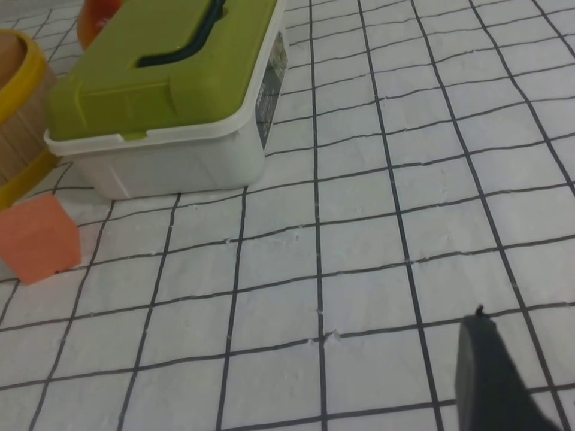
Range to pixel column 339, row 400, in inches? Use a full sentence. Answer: The distance from the camera to pixel column 339, row 400 is 10.2 in.
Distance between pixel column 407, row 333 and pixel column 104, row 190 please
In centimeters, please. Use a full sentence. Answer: The distance separating pixel column 407, row 333 and pixel column 104, row 190 is roughly 24.7 cm.
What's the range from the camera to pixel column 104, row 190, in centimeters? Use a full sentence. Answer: Pixel column 104, row 190 has a depth from the camera of 40.7 cm.
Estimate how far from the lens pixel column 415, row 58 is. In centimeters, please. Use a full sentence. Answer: Pixel column 415, row 58 appears at a camera distance of 47.9 cm.
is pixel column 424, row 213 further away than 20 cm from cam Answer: Yep
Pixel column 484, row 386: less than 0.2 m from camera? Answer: Yep
